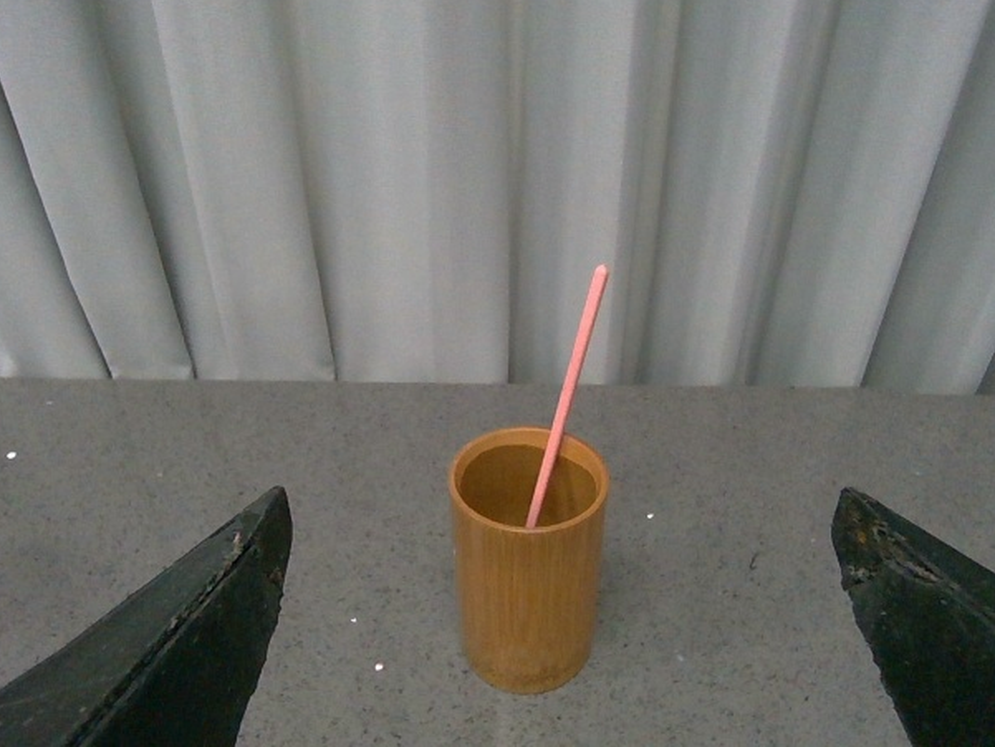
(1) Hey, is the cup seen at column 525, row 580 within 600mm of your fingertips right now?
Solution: yes
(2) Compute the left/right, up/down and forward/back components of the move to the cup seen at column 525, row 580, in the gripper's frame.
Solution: 6mm to the right, 187mm down, 150mm forward
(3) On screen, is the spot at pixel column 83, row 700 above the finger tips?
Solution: no
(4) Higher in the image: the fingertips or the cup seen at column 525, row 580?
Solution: the fingertips
